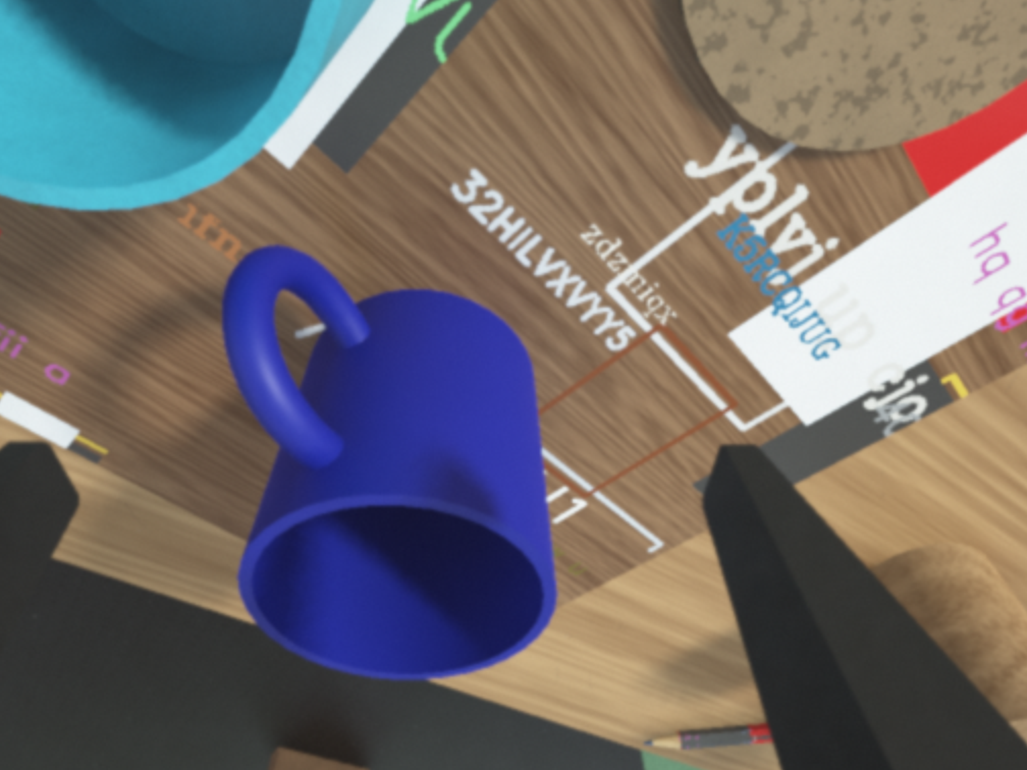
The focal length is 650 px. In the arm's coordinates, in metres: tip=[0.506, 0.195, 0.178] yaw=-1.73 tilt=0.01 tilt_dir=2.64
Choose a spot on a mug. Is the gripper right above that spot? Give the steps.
Mug: pixel (396, 441)
Where the gripper would land: (429, 197)
Offset right in the picture ~ -0.004 m
Offset up in the picture ~ -0.026 m
Picture right, in the arm's axes = (cos(yaw), sin(yaw)) = (cos(-1.73), sin(-1.73)) = (-0.159, -0.987)
Picture up, in the arm's axes = (-sin(yaw), cos(yaw)) = (0.987, -0.159)
Move = offset right * picture right + offset up * picture up = -0.004 * (-0.159, -0.987) + (-0.026) * (0.987, -0.159) = (-0.025, 0.008) m
Goal = tip + move = (0.506, 0.195) + (-0.025, 0.008) = (0.481, 0.203) m
Distance to move = sqrt((-0.025)**2 + 0.008**2) = 0.026 m
Lined up (within 0.02 m)? 0.026 >= 0.02, so no
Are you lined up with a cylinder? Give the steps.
Cylinder: pixel (997, 646)
Where the gripper would land: (429, 197)
Offset right in the picture ~ 0.198 m
Offset up in the picture ~ -0.141 m
Picture right, in the arm's axes = (cos(yaw), sin(yaw)) = (cos(-1.73), sin(-1.73)) = (-0.159, -0.987)
Picture up, in the arm's axes = (-sin(yaw), cos(yaw)) = (0.987, -0.159)
Move = offset right * picture right + offset up * picture up = 0.198 * (-0.159, -0.987) + (-0.141) * (0.987, -0.159) = (-0.171, -0.173) m
Goal = tip + move = (0.506, 0.195) + (-0.171, -0.173) = (0.335, 0.022) m
Distance to move = sqrt((-0.171)**2 + (-0.173)**2) = 0.243 m
Lined up (within 0.02 m)? 0.243 >= 0.02, so no
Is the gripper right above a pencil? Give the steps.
Pencil: pixel (716, 736)
Where the gripper would land: (429, 197)
Offset right in the picture ~ 0.150 m
Offset up in the picture ~ -0.305 m
Picture right, in the arm's axes = (cos(yaw), sin(yaw)) = (cos(-1.73), sin(-1.73)) = (-0.159, -0.987)
Picture up, in the arm's axes = (-sin(yaw), cos(yaw)) = (0.987, -0.159)
Move = offset right * picture right + offset up * picture up = 0.150 * (-0.159, -0.987) + (-0.305) * (0.987, -0.159) = (-0.325, -0.100) m
Goal = tip + move = (0.506, 0.195) + (-0.325, -0.100) = (0.181, 0.095) m
Distance to move = sqrt((-0.325)**2 + (-0.100)**2) = 0.340 m
Lined up (within 0.02 m)? 0.340 >= 0.02, so no
